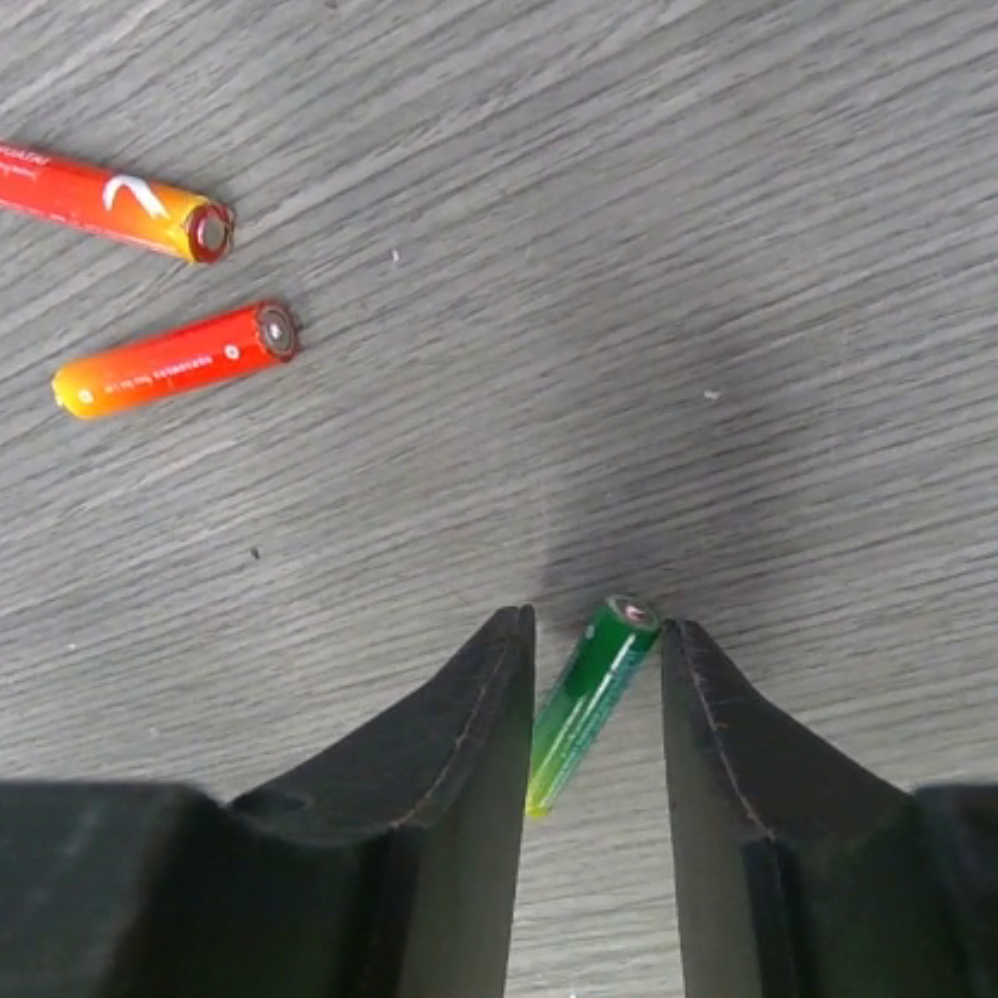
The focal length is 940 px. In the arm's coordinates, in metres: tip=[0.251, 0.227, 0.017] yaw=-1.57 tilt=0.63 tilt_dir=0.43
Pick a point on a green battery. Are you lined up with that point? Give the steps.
Green battery: at (621, 631)
Where the gripper would land if it went straight down: (594, 642)
Gap right in the image ≈ 0.005 m
Gap up in the image ≈ 0.003 m
Image right, in the arm's axes = (cos(yaw), sin(yaw)) = (cos(-1.57), sin(-1.57)) = (0.001, -1.000)
Image up, in the arm's axes = (-sin(yaw), cos(yaw)) = (1.000, 0.001)
Move = gap right × image right + gap up × image up = 0.005 × (0.001, -1.000) + 0.003 × (1.000, 0.001) = (0.003, -0.005) m
Target = tip + move = (0.251, 0.227) + (0.003, -0.005) = (0.254, 0.222) m
Distance to move = √(0.003² + (-0.005)²) = 0.006 m
Lined up (within 0.02 m)? 0.006 < 0.02, so yes
